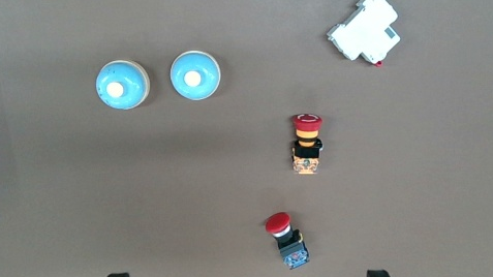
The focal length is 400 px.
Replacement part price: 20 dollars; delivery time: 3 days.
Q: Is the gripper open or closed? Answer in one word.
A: Open
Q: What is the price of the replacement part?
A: 20 dollars
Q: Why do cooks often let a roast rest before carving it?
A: Resting helps the meat keep its juices when it is cut.
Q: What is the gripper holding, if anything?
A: The gripper isn't holding anything.
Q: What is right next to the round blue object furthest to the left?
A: Another round blue object with a pale centre is next to it.
